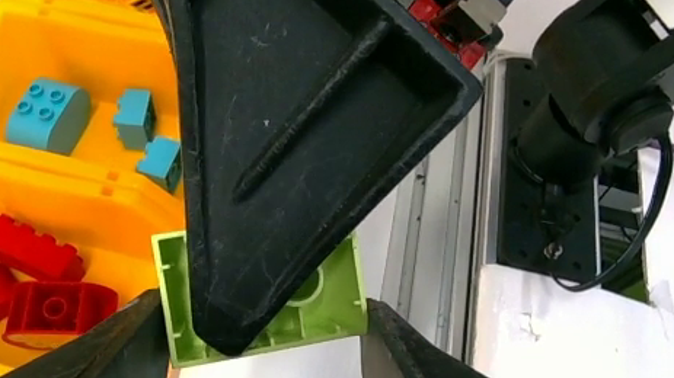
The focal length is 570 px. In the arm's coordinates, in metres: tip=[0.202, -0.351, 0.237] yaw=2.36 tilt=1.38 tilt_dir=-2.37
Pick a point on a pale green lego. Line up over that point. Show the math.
Pale green lego: at (331, 306)
Going straight down, the gripper lands at: (265, 311)
Error right in the image ≈ 0.015 m
Error up in the image ≈ -0.004 m
Image right, in the arm's axes = (cos(yaw), sin(yaw)) = (cos(2.36), sin(2.36)) = (-0.710, 0.704)
Image up, in the arm's axes = (-sin(yaw), cos(yaw)) = (-0.704, -0.710)
Move = error right × image right + error up × image up = 0.015 × (-0.710, 0.704) + (-0.004) × (-0.704, -0.710) = (-0.008, 0.013) m
Target = tip + move = (0.202, -0.351) + (-0.008, 0.013) = (0.194, -0.338) m
Length of the move = √((-0.008)² + 0.013²) = 0.015 m
Already lined up (within 0.02 m)? 0.015 < 0.02, so yes
